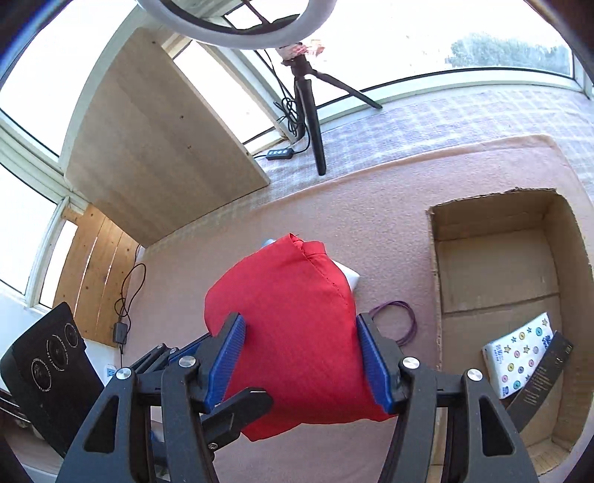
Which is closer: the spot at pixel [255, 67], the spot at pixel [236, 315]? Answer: The spot at pixel [236, 315].
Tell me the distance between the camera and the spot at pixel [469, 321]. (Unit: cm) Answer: 17.3cm.
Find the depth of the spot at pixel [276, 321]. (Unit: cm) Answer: 11.5cm.
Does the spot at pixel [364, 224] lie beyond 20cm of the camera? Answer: Yes.
